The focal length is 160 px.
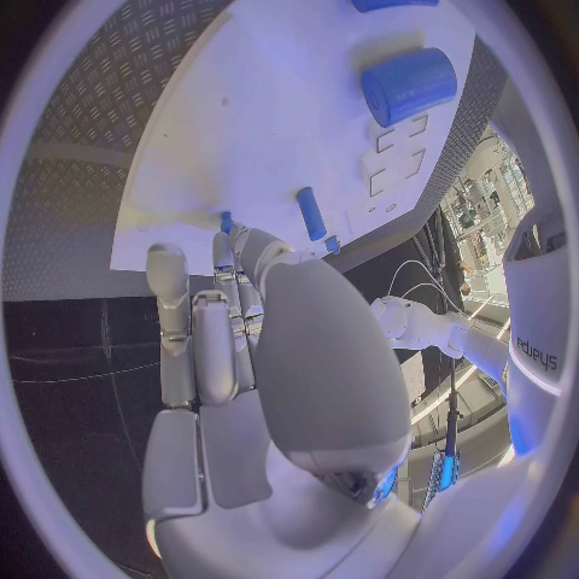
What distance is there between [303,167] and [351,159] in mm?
52

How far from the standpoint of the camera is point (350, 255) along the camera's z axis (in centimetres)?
49.6

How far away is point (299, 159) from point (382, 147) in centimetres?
7.7

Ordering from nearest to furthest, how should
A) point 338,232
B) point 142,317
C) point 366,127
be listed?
point 366,127 → point 338,232 → point 142,317

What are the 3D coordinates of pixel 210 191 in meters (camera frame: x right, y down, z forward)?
(-0.060, -0.064, 0.115)

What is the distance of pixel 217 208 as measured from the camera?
13.7cm

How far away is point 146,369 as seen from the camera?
55.5cm

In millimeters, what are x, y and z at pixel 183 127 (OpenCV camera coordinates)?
(-57, -74, 64)

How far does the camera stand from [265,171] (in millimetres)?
120

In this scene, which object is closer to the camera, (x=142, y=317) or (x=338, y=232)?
(x=338, y=232)

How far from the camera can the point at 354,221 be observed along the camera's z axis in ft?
0.84

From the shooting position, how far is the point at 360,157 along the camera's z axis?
13.1 centimetres

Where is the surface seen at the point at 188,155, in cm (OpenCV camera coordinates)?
(-6.1, -6.9, 8.0)

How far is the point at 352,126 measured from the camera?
97mm

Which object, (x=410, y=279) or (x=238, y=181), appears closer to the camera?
(x=238, y=181)

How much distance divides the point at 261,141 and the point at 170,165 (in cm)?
6.3

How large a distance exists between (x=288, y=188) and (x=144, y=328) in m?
0.79

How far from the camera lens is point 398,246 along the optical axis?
674 mm

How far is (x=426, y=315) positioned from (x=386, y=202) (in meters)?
0.30

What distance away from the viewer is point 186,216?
12.8cm

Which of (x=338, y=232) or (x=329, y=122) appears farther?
(x=338, y=232)

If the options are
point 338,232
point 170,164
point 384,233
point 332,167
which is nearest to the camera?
point 170,164

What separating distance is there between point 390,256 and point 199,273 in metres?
0.81
